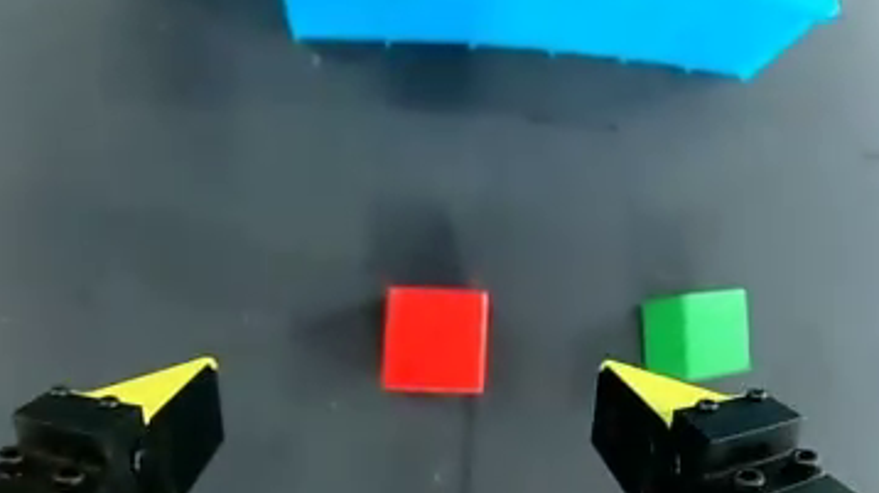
If a marble started at the green cube at pixel (x=696, y=334) and rolled straight toward the right edge of the photo, would it cross the photo's centre line?
no
If someone looked at this image through the back of the sheet, on which side of the red cube at pixel (x=435, y=339) would they see the green cube at pixel (x=696, y=334), left or right?
left
